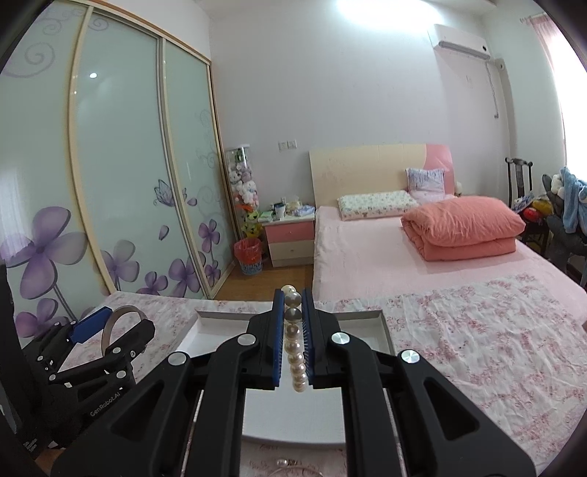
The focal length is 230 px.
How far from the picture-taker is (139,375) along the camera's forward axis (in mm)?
259

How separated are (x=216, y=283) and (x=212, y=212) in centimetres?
63.3

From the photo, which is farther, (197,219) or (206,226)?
(206,226)

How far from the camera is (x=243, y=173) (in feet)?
6.615

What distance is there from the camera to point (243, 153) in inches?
77.98

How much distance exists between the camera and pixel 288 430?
0.613 feet

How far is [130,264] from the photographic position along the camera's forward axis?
993mm

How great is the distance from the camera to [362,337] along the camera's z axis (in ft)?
1.024

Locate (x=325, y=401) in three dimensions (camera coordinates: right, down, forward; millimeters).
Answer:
(39, 198, 220)

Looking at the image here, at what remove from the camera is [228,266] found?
7.089ft

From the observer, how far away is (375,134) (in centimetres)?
192.7

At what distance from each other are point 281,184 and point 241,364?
2.229m

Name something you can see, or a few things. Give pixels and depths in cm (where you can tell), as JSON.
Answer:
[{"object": "pink floral cloth", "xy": [477, 330], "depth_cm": 25.1}, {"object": "white pearl bracelet", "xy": [295, 345]}, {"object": "tray", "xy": [382, 323], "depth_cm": 30.7}]

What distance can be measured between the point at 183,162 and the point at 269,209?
1.027 metres

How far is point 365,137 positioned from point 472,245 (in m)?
1.478

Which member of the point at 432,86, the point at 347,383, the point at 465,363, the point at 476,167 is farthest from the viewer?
the point at 476,167

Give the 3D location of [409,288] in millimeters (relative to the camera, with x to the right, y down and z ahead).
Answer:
(505, 218, 873)

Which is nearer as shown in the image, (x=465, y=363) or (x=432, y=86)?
(x=465, y=363)
